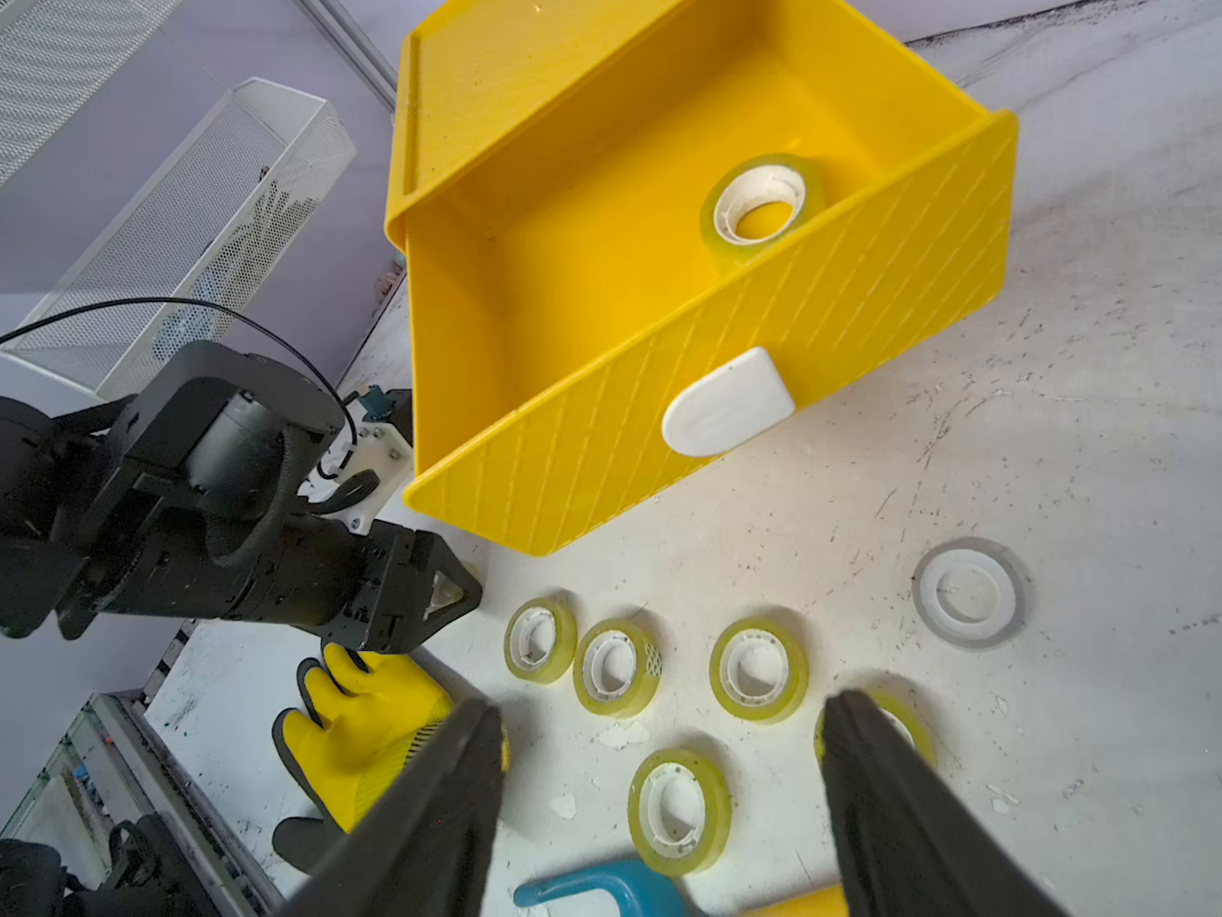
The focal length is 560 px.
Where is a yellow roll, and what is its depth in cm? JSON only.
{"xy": [679, 835], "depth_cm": 27.9}
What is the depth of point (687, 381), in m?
0.160
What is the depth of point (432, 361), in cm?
20.8
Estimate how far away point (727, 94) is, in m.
0.273
